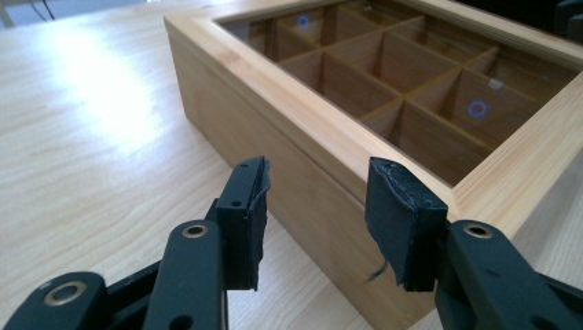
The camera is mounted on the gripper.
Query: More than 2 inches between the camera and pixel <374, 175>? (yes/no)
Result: Yes
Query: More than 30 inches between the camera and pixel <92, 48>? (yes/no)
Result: No
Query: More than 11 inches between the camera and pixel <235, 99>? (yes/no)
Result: No
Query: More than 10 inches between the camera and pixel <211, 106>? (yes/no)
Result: No
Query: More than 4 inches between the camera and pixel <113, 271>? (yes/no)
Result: Yes
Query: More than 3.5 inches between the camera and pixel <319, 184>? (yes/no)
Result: Yes
